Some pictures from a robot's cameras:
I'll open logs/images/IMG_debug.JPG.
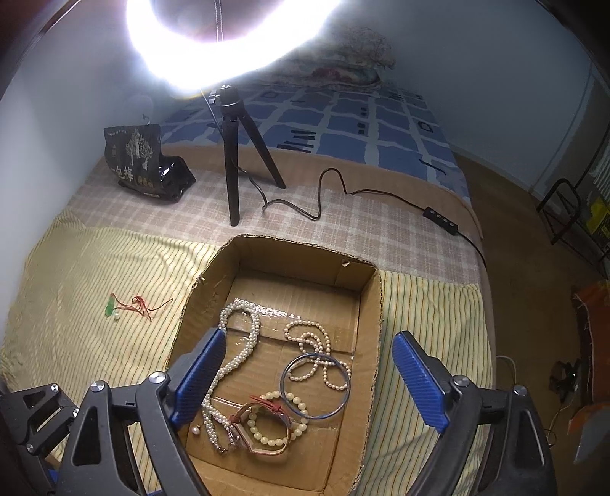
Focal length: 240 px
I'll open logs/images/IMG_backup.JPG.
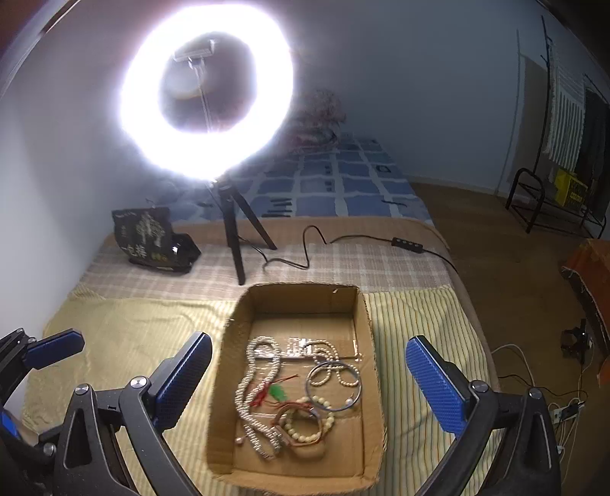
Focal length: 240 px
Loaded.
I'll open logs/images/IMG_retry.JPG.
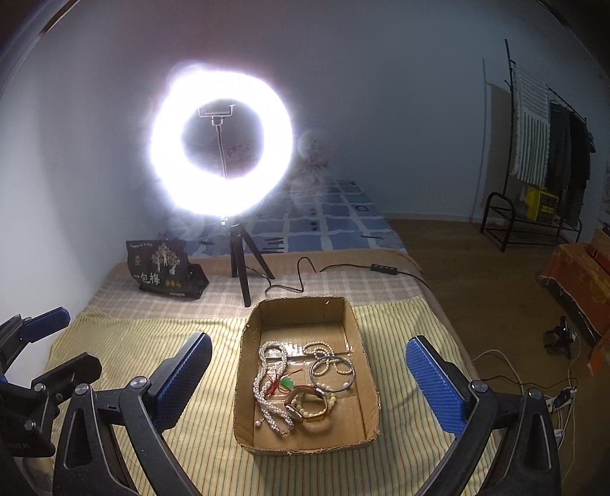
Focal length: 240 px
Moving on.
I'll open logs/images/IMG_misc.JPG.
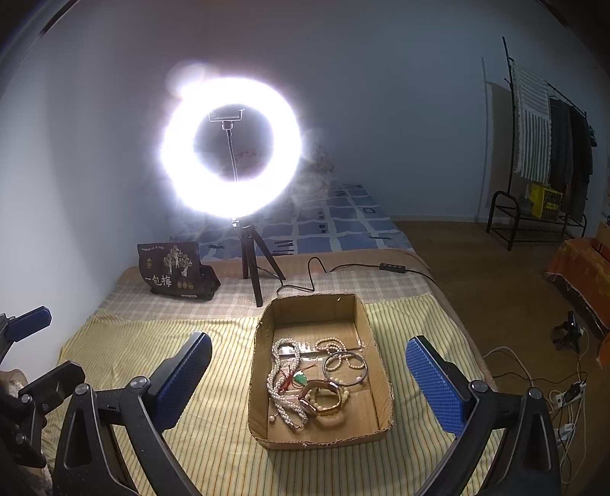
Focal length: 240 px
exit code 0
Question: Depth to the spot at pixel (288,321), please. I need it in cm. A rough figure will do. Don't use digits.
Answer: Forty-five centimetres

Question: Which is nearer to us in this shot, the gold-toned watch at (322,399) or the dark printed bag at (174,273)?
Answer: The gold-toned watch

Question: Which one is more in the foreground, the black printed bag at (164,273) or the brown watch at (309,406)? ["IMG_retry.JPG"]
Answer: The brown watch

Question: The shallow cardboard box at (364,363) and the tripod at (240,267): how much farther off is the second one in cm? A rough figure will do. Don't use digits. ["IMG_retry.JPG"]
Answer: Twenty centimetres

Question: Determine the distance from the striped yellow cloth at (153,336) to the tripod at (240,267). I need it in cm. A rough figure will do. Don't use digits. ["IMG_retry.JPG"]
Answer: Twenty-six centimetres

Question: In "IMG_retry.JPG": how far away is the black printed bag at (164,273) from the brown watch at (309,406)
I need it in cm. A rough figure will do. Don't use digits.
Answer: Forty-five centimetres

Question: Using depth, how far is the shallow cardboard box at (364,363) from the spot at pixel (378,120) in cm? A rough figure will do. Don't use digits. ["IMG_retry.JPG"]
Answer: One hundred sixty-five centimetres

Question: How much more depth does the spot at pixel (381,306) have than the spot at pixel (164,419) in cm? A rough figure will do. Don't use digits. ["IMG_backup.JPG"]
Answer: Thirty centimetres

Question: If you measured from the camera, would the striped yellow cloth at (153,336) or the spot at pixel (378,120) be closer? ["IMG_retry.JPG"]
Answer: The striped yellow cloth at (153,336)

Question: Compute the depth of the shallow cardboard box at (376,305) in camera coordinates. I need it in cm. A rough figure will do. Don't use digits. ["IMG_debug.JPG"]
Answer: Twenty-two centimetres

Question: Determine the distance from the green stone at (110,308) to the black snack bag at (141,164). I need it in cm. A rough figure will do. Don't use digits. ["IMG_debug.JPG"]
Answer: Twenty-five centimetres

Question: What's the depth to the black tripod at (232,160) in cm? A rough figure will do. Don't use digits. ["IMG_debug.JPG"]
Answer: Twenty-nine centimetres

